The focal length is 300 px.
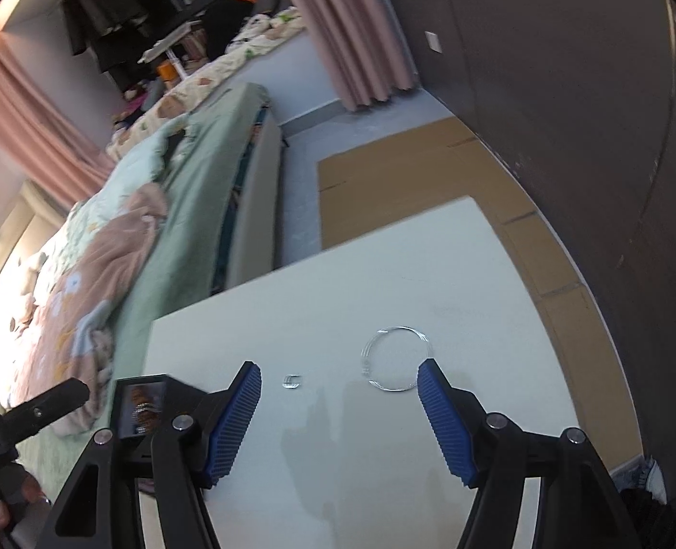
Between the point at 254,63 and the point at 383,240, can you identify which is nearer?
the point at 383,240

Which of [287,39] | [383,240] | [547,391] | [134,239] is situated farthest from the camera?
[287,39]

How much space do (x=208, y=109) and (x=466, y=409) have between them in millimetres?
1541

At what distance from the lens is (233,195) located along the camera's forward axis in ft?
2.648

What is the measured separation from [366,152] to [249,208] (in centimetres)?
63.7

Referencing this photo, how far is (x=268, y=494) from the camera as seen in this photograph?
18.3 centimetres

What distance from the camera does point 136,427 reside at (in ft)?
0.766

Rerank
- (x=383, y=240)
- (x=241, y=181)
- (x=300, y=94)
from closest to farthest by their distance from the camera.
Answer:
(x=383, y=240), (x=241, y=181), (x=300, y=94)

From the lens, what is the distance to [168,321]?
1.166 feet

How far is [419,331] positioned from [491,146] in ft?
3.228

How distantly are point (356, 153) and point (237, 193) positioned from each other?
0.624 metres

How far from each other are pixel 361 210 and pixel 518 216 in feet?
1.710

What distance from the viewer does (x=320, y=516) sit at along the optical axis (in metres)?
0.160

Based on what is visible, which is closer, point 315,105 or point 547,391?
point 547,391

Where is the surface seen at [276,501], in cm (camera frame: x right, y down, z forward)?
(-4.9, 17.7, 17.7)

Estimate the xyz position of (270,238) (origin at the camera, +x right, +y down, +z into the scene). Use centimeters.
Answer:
(-21.2, -11.5, 91.6)

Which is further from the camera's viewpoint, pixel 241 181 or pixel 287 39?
pixel 287 39

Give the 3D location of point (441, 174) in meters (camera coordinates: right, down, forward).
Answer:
(0.359, -0.351, 0.948)

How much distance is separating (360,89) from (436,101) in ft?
1.304

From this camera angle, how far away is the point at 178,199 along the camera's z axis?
608mm

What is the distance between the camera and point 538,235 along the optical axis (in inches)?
26.46

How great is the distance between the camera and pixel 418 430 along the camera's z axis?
0.573 ft

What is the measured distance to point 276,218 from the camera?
118.8 cm
